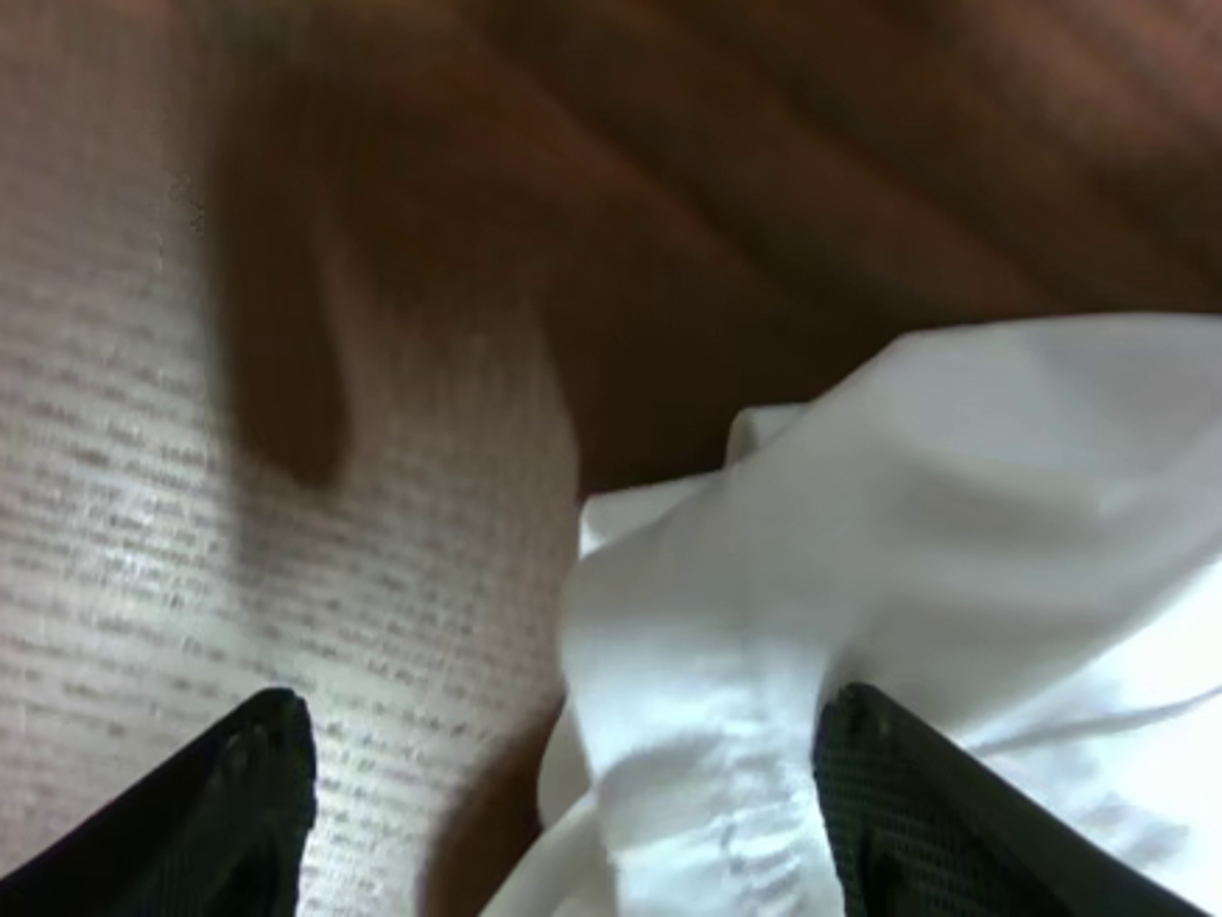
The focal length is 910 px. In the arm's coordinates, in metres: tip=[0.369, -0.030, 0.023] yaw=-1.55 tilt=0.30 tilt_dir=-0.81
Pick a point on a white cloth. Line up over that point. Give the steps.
White cloth: pixel (1094, 529)
Spot straight below the gripper: (508, 592)
Offset right in the image ≈ 0.092 m
Offset up in the image ≈ 0.004 m
Image right, in the arm's axes = (cos(yaw), sin(yaw)) = (cos(-1.55), sin(-1.55)) = (0.021, -1.000)
Image up, in the arm's axes = (-sin(yaw), cos(yaw)) = (1.000, 0.021)
Move = offset right * image right + offset up * image up = 0.092 * (0.021, -1.000) + 0.004 * (1.000, 0.021) = (0.006, -0.092) m
Target = tip + move = (0.369, -0.030) + (0.006, -0.092) = (0.375, -0.122) m
Distance to move = sqrt(0.006^2 + (-0.092)^2) = 0.092 m
Lined up before moving (within 0.02 m)? 0.092 >= 0.02, so no
